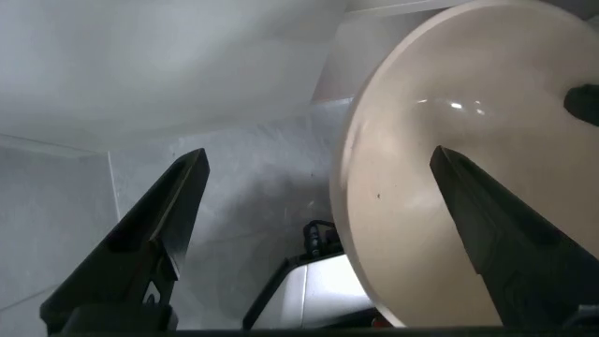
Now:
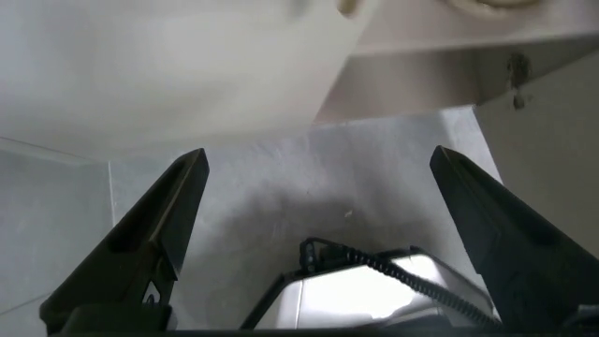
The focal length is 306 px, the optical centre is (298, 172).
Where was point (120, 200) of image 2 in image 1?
[122, 191]
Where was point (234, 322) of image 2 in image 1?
[242, 308]
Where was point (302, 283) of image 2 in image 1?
[307, 267]
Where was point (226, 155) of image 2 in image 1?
[226, 140]
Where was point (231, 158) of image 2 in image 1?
[231, 143]
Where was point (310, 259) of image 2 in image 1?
[314, 243]
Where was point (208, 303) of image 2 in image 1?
[217, 289]
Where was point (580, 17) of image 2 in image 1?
out of view
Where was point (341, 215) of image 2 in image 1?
hidden
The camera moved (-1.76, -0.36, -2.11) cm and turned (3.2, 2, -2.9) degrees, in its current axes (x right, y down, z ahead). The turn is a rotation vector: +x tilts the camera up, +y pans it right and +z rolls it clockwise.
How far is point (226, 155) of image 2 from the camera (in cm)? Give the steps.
Same point in image 1: (226, 140)
Lens distortion: small
Corrected for the turn = (226, 140) rotated by (-3.2, -2, 2.9) degrees = (216, 153)
Shift in x = 216 − 226 = -10 px
Pixels from centre = 216 − 298 = -82 px
Depth = (focal length × move right − pixels from centre × move ahead) / shift = (306 × (-1.76) − (-82) × (-2.11)) / (-10) = (-538.56 − 173.02) / (-10) = -711.58 / (-10) = 71.2 cm
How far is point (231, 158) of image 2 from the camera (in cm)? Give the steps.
Same point in image 1: (231, 143)
Lens distortion: small
Corrected for the turn = (231, 143) rotated by (-3.2, -2, 2.9) degrees = (221, 156)
Shift in x = 221 − 231 = -10 px
Pixels from centre = 221 − 298 = -77 px
Depth = (focal length × move right − pixels from centre × move ahead) / shift = (306 × (-1.76) − (-77) × (-2.11)) / (-10) = (-538.56 − 162.47) / (-10) = -701.03 / (-10) = 70.1 cm
